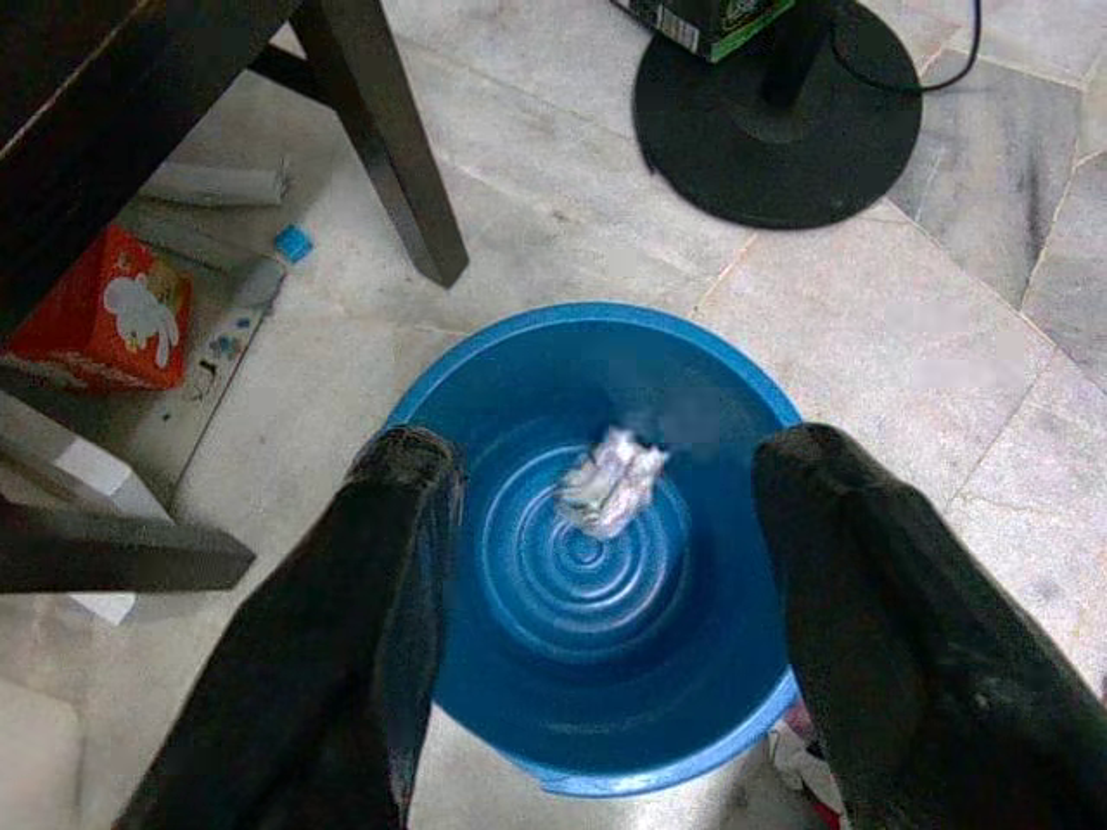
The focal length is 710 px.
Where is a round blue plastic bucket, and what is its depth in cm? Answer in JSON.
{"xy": [597, 573], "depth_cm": 63.0}
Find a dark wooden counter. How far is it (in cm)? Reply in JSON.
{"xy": [372, 120], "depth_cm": 44.6}
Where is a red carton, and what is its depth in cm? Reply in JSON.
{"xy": [113, 313], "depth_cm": 56.8}
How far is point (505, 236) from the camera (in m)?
0.707
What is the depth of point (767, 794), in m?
0.599
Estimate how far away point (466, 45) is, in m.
0.759
